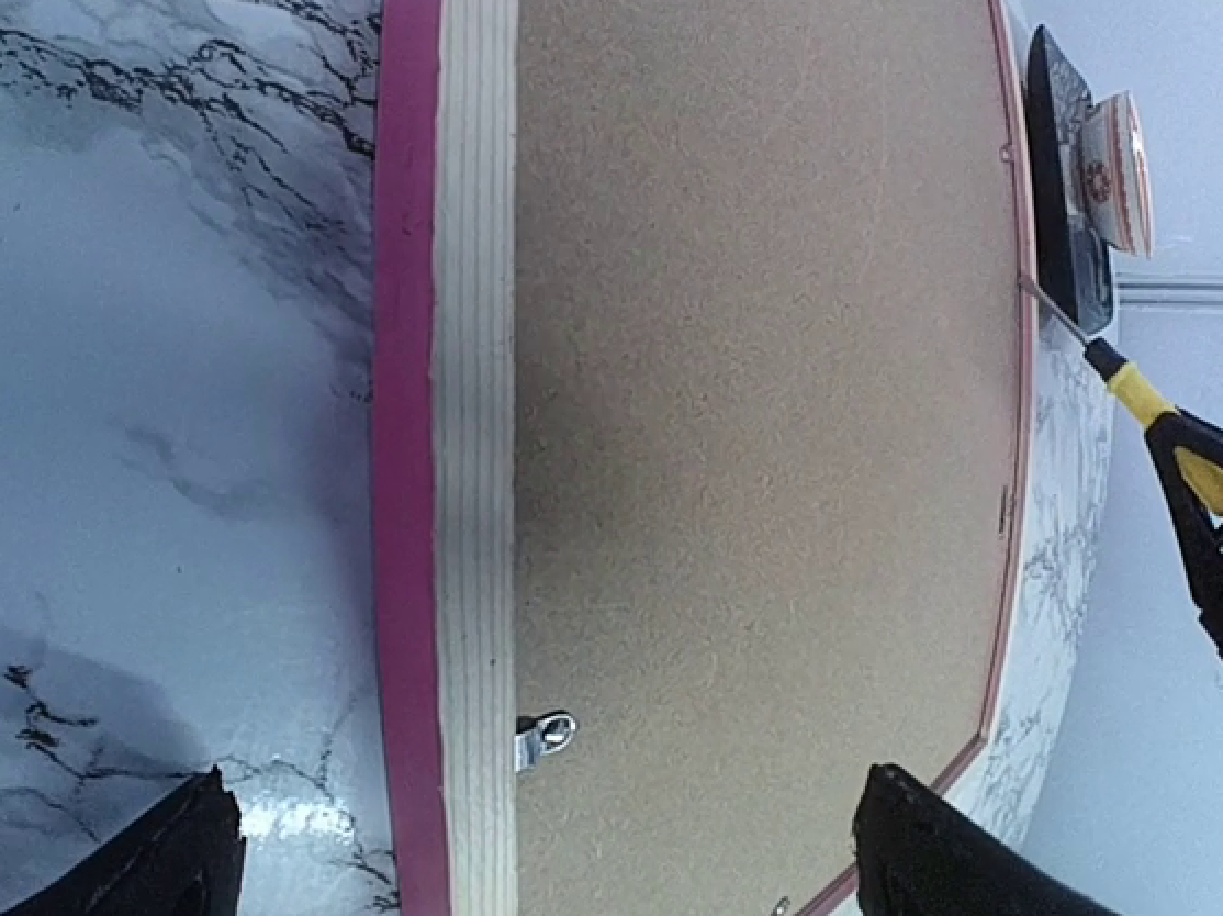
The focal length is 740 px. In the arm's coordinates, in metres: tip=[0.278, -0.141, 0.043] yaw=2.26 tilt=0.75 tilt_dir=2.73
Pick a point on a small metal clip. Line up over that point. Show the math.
Small metal clip: pixel (541, 736)
Where the gripper would land: (463, 766)
Gap right in the image ≈ 0.020 m
Gap up in the image ≈ -0.005 m (as if seen from straight overhead; perspective puts the point's pixel above the landing spot)
Image right, in the arm's axes = (cos(yaw), sin(yaw)) = (cos(2.26), sin(2.26)) = (-0.636, 0.772)
Image up, in the arm's axes = (-sin(yaw), cos(yaw)) = (-0.772, -0.636)
Move = gap right × image right + gap up × image up = 0.020 × (-0.636, 0.772) + (-0.005) × (-0.772, -0.636) = (-0.009, 0.019) m
Goal = tip + move = (0.278, -0.141) + (-0.009, 0.019) = (0.269, -0.122) m
Length of the move = √((-0.009)² + 0.019²) = 0.021 m
Already lined up (within 0.02 m)? 0.021 ≥ 0.02, so no
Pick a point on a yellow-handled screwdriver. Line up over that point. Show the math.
Yellow-handled screwdriver: pixel (1118, 370)
Where the gripper would land: (463, 766)
Gap right in the image ≈ 0.304 m
Gap up in the image ≈ 0.059 m
Image right, in the arm's axes = (cos(yaw), sin(yaw)) = (cos(2.26), sin(2.26)) = (-0.636, 0.772)
Image up, in the arm's axes = (-sin(yaw), cos(yaw)) = (-0.772, -0.636)
Move = gap right × image right + gap up × image up = 0.304 × (-0.636, 0.772) + 0.059 × (-0.772, -0.636) = (-0.239, 0.197) m
Goal = tip + move = (0.278, -0.141) + (-0.239, 0.197) = (0.039, 0.056) m
Length of the move = √((-0.239)² + 0.197²) = 0.310 m
Already lined up (within 0.02 m)? 0.310 ≥ 0.02, so no
